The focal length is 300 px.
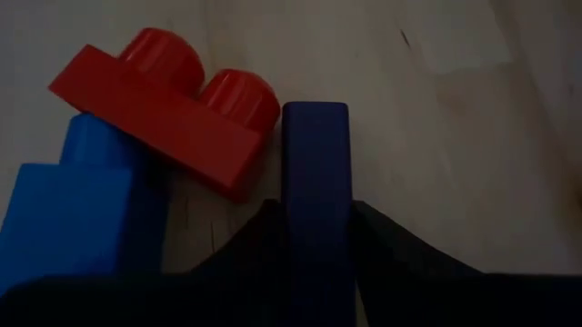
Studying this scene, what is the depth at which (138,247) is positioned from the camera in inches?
3.37

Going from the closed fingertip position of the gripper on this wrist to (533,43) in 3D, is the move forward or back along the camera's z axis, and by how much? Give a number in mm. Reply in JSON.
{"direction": "forward", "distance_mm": 19}

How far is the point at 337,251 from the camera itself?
0.09m

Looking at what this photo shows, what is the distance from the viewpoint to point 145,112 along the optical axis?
0.08m

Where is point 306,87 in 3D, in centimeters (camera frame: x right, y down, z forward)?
(0.6, -3.2, 11.9)

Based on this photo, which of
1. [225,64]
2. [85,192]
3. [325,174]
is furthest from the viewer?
[225,64]

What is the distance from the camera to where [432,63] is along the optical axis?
12.4cm

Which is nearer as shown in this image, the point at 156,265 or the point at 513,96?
the point at 156,265

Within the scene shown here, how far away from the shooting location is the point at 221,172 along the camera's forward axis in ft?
0.26

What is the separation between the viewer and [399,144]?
11.5cm

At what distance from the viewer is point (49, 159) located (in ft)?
0.35

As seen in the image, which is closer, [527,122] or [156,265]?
[156,265]

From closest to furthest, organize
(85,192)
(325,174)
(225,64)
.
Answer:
1. (85,192)
2. (325,174)
3. (225,64)

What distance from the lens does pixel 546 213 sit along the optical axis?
0.11 metres

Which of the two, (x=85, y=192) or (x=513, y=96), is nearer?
(x=85, y=192)

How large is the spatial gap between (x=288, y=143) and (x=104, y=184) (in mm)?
55

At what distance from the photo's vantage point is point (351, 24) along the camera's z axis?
0.13m

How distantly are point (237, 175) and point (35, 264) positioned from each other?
0.05m

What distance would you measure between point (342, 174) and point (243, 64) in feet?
0.20

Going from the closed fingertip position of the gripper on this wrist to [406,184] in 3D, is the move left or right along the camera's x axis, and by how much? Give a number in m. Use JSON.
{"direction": "right", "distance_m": 0.033}

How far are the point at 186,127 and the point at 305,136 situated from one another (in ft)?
0.13

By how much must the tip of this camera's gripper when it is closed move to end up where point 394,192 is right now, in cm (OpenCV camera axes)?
(2.8, -0.9, 0.2)

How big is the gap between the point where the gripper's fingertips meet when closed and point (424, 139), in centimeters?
5.2

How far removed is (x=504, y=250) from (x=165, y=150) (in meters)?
0.12

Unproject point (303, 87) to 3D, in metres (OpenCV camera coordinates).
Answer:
(0.004, -0.032, 0.118)

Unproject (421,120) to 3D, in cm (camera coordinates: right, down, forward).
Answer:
(5.2, -1.8, 11.8)
